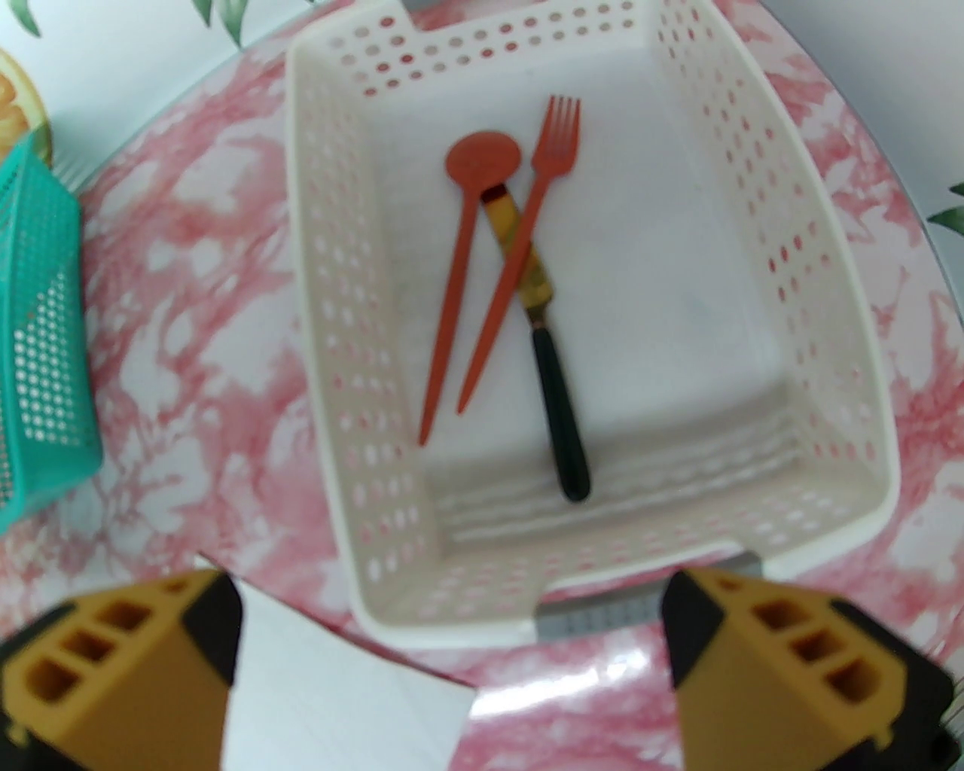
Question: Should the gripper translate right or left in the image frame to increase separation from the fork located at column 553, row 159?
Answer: Left.

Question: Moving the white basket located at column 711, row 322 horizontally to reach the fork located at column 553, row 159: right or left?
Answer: Left.

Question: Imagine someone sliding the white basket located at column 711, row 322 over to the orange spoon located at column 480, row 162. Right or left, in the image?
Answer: Left.

